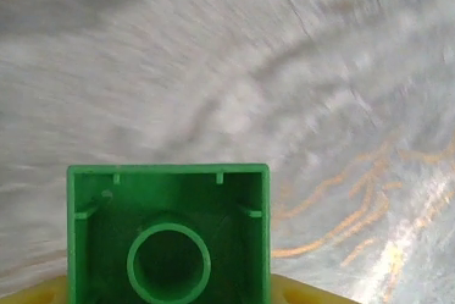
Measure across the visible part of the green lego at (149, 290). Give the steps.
Actual span ≈ 3.1 cm
Edges: (70, 290), (268, 290)
Apparent span = 268 - 70 = 198 px
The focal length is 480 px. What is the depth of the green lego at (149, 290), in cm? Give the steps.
Distance from the camera = focal length * actual span / apparent span = 480 * 3.1 / 198 = 7.5 cm
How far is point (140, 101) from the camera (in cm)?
19.8
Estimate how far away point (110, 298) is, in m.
0.083
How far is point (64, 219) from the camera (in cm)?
19.4
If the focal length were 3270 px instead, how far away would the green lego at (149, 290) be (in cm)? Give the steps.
Distance from the camera = focal length * actual span / apparent span = 3270 * 3.1 / 198 = 51.2 cm
